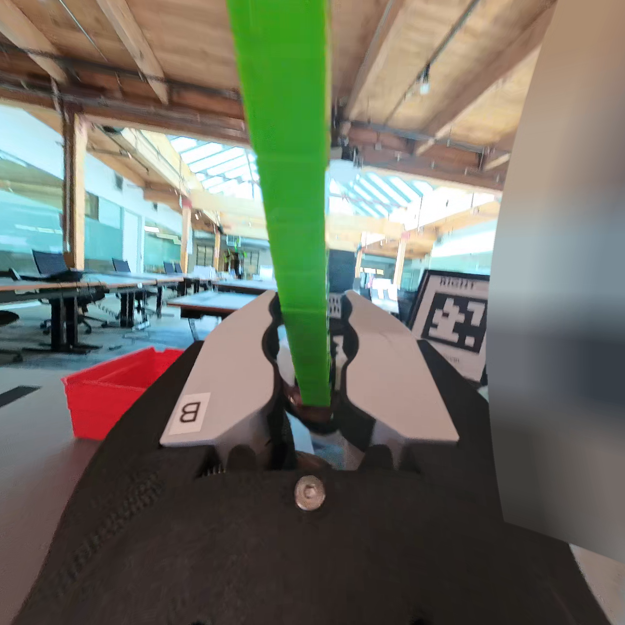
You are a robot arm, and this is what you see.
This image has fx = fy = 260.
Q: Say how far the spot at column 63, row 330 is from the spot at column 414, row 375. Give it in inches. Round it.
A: about 144in
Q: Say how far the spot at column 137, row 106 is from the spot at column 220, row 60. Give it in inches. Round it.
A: about 53in
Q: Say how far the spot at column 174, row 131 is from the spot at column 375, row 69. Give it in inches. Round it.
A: about 112in
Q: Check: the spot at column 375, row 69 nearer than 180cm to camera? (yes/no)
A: no
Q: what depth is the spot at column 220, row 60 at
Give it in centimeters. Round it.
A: about 308cm
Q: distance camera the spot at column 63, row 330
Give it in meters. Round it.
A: about 2.68m
